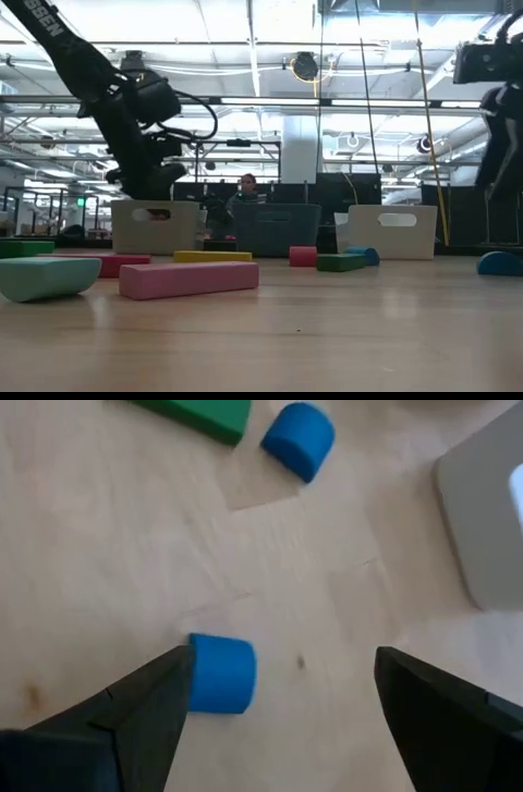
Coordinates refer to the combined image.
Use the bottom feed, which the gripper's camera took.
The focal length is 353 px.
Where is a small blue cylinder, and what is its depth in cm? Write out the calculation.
Pixel: (223, 674)
Edge pixels: (222, 713), (223, 637)
Span in the image = sqrt((223 - 222)^2 + (713 - 637)^2) = 76 px
Physical span: about 3.5 cm
Distance from the camera = focal length * physical span / span in the image = 353 * 3.5 / 76 = 16.3 cm
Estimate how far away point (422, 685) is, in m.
0.08
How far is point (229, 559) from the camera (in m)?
0.19
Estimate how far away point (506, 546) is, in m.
0.22
